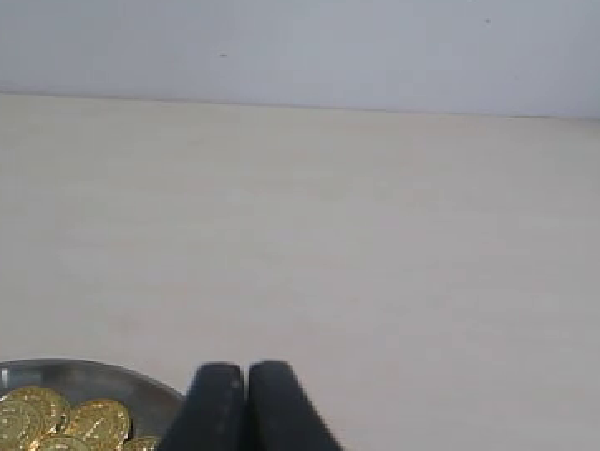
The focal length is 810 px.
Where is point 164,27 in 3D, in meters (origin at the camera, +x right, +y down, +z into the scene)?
(-0.110, -0.162, 0.658)

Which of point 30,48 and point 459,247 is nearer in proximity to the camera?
point 459,247

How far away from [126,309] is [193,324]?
0.131 feet

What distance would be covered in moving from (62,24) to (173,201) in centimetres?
21.4

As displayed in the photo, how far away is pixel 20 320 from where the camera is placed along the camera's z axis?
0.442 m

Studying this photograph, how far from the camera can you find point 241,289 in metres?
0.475

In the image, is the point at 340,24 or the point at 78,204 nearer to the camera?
the point at 78,204

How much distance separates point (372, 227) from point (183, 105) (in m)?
0.235

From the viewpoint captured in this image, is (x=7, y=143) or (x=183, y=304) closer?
(x=183, y=304)

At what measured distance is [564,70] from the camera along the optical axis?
0.670 meters

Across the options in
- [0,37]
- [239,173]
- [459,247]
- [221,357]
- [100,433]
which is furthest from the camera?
[0,37]

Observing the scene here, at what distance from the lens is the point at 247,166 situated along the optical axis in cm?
60.2

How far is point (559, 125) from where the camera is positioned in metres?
0.681

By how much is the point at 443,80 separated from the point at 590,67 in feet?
0.372

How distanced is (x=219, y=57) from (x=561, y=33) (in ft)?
0.884

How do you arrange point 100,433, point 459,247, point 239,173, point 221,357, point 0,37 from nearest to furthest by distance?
point 100,433, point 221,357, point 459,247, point 239,173, point 0,37

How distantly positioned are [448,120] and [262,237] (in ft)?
0.775

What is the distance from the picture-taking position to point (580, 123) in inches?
27.00

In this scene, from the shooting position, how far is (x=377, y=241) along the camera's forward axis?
52.5 cm

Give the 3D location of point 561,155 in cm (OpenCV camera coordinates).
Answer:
(19.7, -5.4, 63.8)

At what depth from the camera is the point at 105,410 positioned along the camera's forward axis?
373 mm

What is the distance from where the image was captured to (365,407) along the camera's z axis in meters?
0.402

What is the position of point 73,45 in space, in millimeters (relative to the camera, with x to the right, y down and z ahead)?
(-190, -151, 671)
